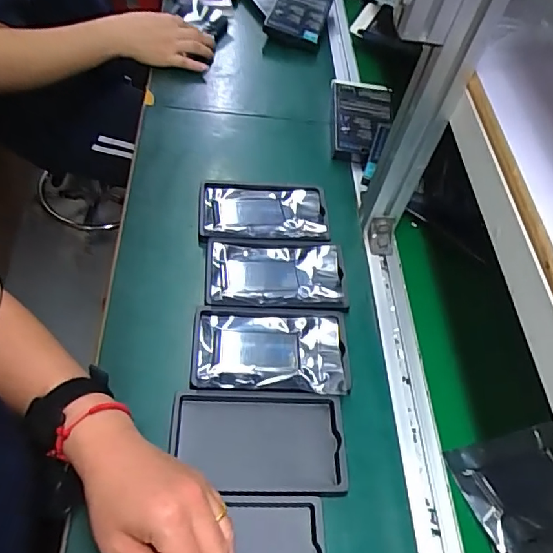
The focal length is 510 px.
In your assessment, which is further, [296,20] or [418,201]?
[296,20]

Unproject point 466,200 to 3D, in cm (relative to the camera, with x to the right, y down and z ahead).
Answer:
(22.7, -9.1, 61.2)

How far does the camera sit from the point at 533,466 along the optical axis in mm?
497

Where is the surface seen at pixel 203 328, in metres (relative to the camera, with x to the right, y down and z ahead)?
(-0.075, 0.054, 0.531)

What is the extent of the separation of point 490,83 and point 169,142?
1.290 ft

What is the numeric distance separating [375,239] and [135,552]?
1.410 feet

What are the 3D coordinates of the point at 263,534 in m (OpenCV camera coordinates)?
(-0.011, 0.216, 0.428)

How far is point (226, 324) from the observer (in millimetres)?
540

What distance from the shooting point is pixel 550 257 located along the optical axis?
35.8 cm

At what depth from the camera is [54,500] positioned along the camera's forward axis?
0.387 metres

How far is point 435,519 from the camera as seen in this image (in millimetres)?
468

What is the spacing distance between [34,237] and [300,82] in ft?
2.989

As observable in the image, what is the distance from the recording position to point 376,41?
0.859 metres

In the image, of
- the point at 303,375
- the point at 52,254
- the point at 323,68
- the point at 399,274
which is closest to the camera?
the point at 303,375

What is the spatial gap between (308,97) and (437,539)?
607 mm

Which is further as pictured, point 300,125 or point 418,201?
point 300,125

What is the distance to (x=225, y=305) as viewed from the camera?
54.5 centimetres

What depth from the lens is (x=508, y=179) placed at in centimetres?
40.9

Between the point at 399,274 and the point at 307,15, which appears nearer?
the point at 399,274

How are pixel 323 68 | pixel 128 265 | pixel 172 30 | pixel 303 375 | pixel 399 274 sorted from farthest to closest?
1. pixel 323 68
2. pixel 172 30
3. pixel 399 274
4. pixel 128 265
5. pixel 303 375

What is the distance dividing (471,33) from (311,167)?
0.281 m

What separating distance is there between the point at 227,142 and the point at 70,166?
0.501m

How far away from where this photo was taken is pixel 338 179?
700mm
